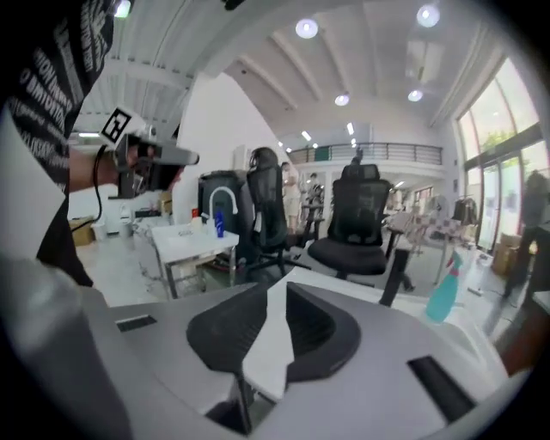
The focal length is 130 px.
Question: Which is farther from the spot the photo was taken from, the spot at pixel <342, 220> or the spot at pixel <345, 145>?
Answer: The more distant is the spot at pixel <345, 145>.

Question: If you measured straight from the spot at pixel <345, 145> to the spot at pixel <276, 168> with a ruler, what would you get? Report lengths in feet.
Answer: My estimate is 21.7 feet.

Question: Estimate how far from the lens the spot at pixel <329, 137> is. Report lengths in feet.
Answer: Close to 21.9 feet.

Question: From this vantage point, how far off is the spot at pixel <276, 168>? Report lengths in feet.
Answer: I'd estimate 2.8 feet.

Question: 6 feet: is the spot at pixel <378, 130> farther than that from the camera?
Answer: Yes

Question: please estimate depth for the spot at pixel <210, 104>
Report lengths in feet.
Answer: Around 4.6 feet.

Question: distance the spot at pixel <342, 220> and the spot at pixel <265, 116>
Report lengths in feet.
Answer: Around 24.8 feet.

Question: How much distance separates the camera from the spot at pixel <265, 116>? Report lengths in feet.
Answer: About 19.7 feet from the camera.

